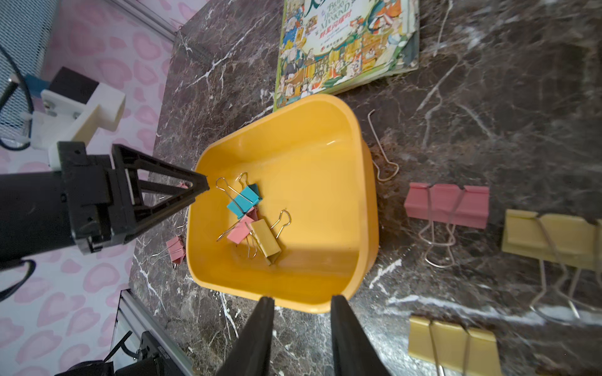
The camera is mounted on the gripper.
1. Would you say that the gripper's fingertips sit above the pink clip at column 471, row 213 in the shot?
No.
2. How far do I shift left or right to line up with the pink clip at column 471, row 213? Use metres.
Right 0.116 m.
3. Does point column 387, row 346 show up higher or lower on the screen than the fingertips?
Lower.
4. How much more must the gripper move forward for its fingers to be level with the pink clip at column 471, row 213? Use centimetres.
5.9 cm.
